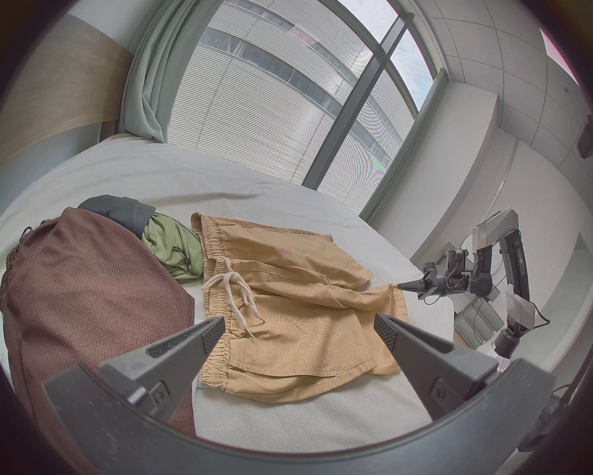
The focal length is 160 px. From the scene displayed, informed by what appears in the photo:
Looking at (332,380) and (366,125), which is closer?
(332,380)

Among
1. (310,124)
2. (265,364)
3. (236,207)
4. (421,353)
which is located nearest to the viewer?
(421,353)

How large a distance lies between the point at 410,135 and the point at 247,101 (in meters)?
1.953

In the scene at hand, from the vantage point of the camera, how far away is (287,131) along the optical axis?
1.140 m

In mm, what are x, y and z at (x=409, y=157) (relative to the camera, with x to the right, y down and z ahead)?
(1465, -1036, 1661)

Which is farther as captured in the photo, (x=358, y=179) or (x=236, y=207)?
(x=358, y=179)

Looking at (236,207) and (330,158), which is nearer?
(236,207)

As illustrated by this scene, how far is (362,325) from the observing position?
0.985ft

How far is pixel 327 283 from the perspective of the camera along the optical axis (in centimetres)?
32.9

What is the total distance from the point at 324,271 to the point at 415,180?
2126 millimetres

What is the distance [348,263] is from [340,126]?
1358 mm

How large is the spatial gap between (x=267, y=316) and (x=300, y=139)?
139.8cm

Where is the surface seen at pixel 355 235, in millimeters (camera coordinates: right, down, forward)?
(329, -16, 846)

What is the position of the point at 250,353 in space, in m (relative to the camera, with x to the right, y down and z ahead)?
(-0.055, 0.140, 0.165)

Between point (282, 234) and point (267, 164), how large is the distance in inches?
38.97

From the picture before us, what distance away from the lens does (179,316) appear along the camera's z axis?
5.97 inches

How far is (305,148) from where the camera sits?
1.312 m

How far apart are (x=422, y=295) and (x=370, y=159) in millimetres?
1723

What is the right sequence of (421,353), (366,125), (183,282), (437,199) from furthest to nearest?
(437,199), (366,125), (183,282), (421,353)

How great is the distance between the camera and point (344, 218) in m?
1.073

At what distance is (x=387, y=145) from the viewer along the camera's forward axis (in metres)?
1.599

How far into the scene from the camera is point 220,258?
0.759 feet

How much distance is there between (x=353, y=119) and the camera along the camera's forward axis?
3.964ft
